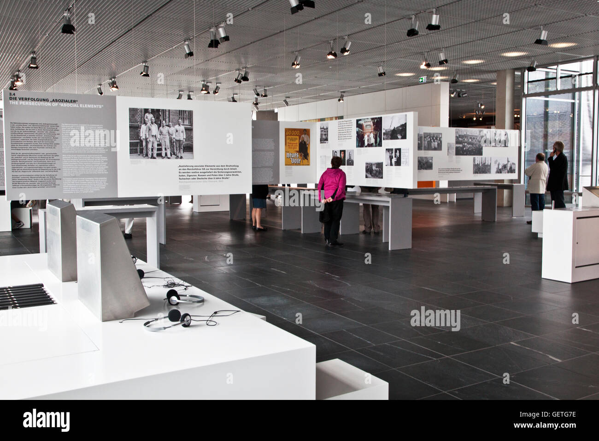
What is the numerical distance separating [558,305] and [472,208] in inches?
505

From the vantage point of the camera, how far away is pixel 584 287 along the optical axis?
6438 millimetres

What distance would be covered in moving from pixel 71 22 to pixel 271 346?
10605 mm

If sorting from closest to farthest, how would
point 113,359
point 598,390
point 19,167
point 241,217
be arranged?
point 113,359
point 598,390
point 19,167
point 241,217

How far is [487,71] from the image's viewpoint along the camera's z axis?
55.9ft

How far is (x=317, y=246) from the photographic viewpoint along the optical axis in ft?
32.1

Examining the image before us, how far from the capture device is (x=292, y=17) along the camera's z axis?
10805mm

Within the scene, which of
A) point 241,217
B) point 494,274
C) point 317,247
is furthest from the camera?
point 241,217

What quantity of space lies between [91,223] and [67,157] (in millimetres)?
3837

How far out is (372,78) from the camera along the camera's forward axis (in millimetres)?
17766

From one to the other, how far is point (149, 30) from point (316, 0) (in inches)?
155

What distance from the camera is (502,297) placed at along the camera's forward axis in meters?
5.93

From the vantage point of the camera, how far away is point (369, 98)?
2073cm

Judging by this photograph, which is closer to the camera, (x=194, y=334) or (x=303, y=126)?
(x=194, y=334)

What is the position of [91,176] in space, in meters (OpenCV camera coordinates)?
(-2.30, -0.48, 6.05)

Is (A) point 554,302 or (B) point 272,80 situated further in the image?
(B) point 272,80

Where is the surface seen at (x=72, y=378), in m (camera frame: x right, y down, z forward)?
(-0.74, 0.51, 1.78)

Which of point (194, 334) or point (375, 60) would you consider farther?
point (375, 60)

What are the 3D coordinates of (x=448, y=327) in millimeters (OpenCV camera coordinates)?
(1304, 940, 4820)

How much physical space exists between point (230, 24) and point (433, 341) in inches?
342

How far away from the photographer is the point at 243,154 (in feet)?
22.2
